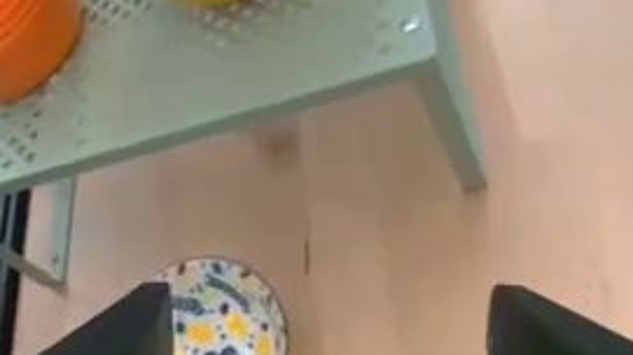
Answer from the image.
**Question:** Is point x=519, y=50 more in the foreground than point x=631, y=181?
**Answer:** nope

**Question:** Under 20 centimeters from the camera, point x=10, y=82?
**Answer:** nope

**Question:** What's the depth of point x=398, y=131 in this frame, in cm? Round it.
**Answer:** In camera coordinates, point x=398, y=131 has a depth of 52 centimeters.

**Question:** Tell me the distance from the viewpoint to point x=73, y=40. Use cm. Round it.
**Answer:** Judging by eye, point x=73, y=40 is 46 centimeters from the camera.

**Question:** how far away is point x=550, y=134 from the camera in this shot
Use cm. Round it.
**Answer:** Along the camera's viewing axis, point x=550, y=134 is 48 centimeters out.

